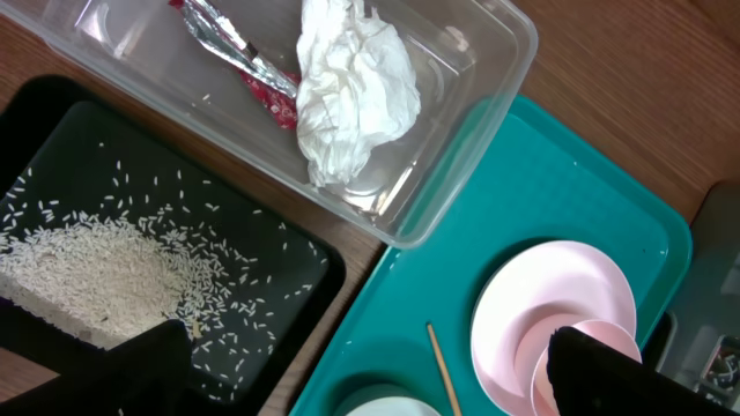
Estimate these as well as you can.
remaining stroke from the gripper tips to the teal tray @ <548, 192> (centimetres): 28.5
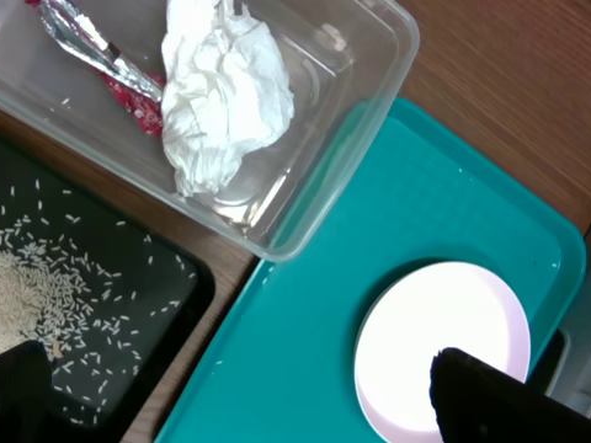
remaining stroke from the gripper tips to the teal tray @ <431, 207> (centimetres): 28.2
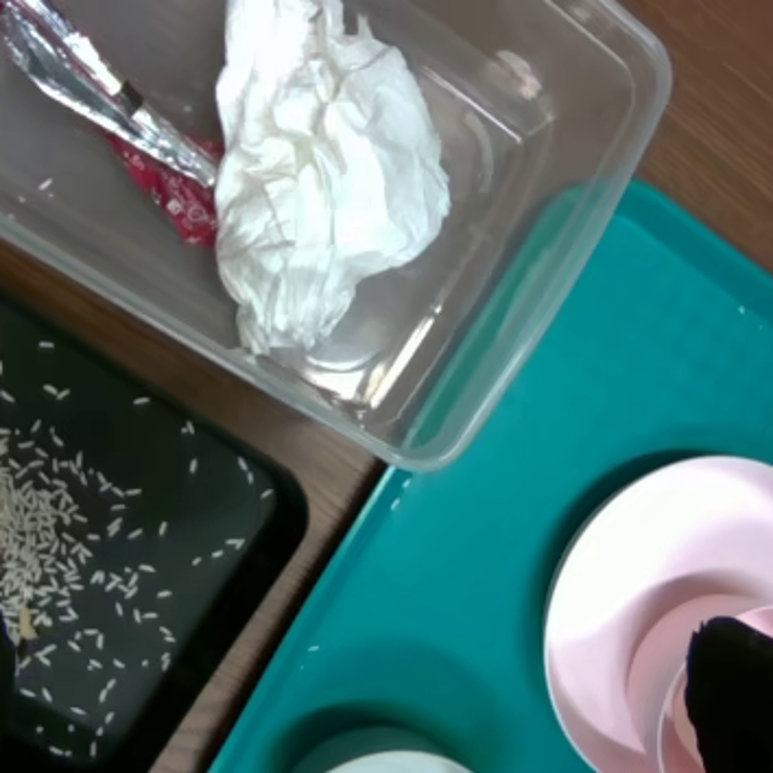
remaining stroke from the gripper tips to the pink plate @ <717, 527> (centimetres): 24.4
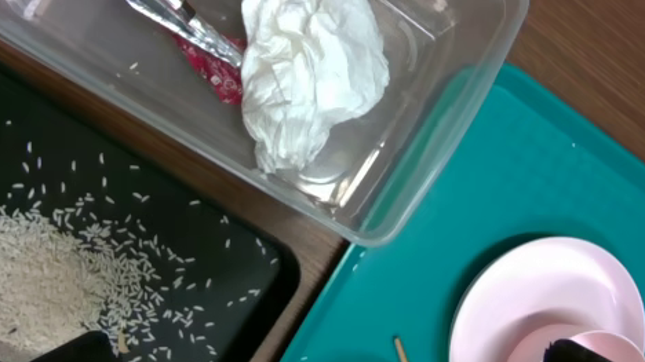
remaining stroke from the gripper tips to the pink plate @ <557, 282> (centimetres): 24.5
